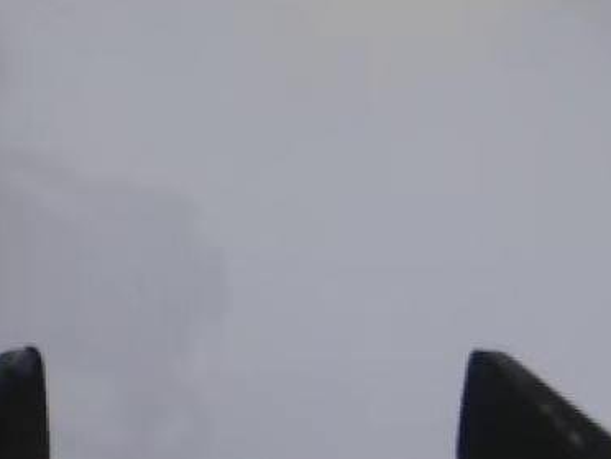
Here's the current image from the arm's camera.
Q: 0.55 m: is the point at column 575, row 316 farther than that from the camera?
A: no
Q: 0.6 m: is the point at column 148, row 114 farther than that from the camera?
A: no
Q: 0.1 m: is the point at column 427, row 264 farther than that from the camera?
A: yes
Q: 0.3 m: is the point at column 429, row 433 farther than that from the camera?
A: no
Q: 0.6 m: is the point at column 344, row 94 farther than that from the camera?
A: no
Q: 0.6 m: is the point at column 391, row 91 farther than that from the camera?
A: no
